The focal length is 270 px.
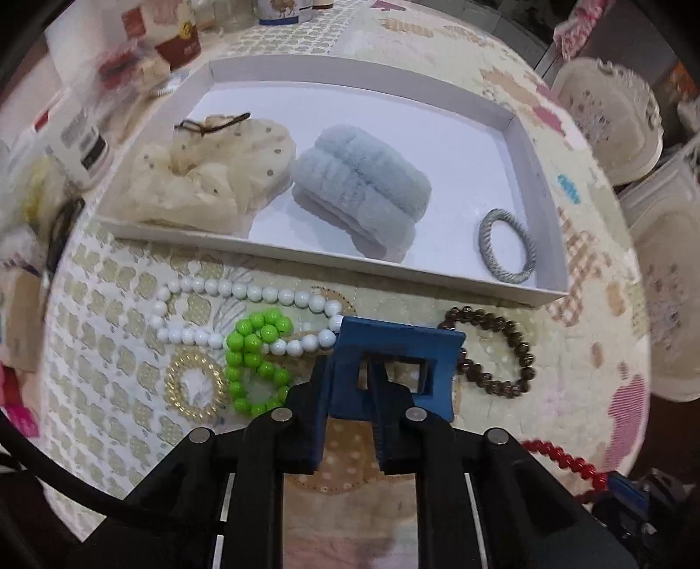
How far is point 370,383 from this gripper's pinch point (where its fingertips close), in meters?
0.03

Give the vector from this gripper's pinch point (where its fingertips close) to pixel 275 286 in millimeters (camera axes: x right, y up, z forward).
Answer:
(-43, 39, 23)

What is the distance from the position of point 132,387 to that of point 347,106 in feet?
0.92

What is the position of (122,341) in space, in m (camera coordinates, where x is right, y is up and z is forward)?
(-0.151, -0.031, 0.129)

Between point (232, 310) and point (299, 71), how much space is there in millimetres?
239

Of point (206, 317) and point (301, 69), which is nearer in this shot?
point (206, 317)

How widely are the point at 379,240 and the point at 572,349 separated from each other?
0.624 ft

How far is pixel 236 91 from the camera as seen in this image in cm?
19.7

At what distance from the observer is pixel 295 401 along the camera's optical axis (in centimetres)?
8.8

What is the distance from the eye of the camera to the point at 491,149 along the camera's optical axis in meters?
0.21

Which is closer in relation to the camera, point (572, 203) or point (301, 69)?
point (301, 69)

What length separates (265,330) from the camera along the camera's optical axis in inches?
5.21

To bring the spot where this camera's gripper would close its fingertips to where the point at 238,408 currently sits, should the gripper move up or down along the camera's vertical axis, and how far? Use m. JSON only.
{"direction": "down", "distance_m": 0.026}

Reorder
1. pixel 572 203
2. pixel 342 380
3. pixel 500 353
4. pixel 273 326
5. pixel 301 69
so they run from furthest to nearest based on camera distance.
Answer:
pixel 572 203
pixel 301 69
pixel 500 353
pixel 273 326
pixel 342 380

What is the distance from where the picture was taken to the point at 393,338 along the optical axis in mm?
118

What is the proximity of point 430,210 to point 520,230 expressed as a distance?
8.2cm

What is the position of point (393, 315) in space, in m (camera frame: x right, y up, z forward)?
(0.025, -0.012, 0.156)

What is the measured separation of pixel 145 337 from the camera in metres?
0.13

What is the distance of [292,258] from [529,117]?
1.283 feet

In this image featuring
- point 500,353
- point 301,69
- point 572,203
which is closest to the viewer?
point 500,353

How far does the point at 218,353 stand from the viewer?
138mm

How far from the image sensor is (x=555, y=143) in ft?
0.83

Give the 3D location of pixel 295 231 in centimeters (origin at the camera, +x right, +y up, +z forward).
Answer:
(-3.4, 3.9, 16.0)

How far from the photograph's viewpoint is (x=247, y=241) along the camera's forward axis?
12.3 cm

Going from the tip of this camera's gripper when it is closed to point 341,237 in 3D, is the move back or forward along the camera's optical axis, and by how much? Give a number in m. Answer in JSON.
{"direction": "forward", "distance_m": 0.032}

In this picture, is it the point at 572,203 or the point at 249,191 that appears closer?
the point at 249,191

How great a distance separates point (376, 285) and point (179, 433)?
5.98 inches
